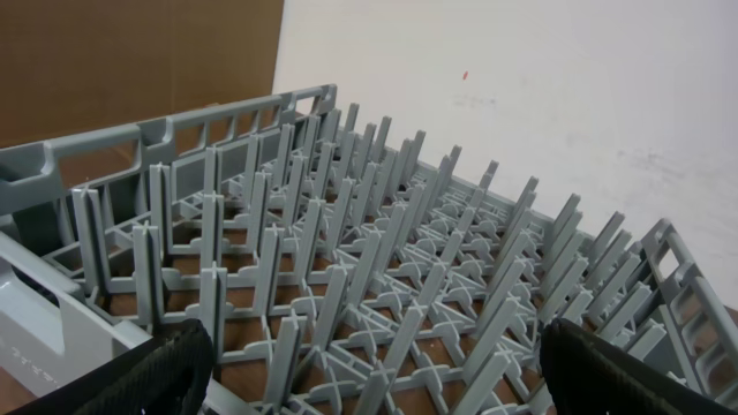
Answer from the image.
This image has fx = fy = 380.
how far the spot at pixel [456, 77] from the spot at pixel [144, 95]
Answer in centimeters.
roughly 45 cm
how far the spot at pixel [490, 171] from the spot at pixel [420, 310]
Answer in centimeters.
roughly 36 cm
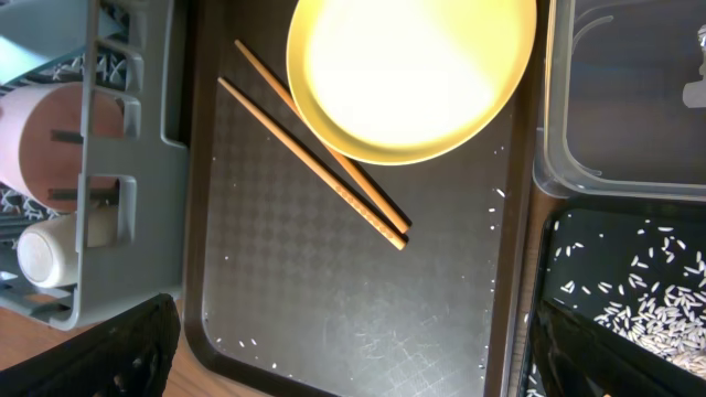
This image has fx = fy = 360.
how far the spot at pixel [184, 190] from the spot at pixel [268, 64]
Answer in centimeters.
roughly 15 cm
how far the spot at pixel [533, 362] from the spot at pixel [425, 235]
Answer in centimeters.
roughly 11 cm
